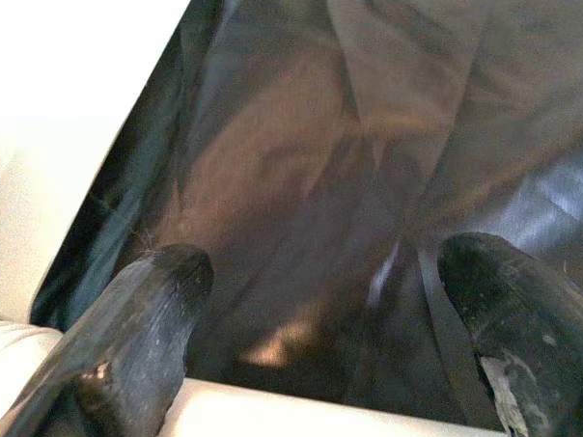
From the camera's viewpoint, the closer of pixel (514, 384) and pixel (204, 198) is pixel (514, 384).
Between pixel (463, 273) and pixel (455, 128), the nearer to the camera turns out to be pixel (463, 273).
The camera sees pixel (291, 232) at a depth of 14.5 centimeters.
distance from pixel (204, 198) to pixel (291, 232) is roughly 3.8 centimeters
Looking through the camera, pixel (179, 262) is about 8.0 centimeters away.
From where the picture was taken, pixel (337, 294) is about 13.1 centimeters away.
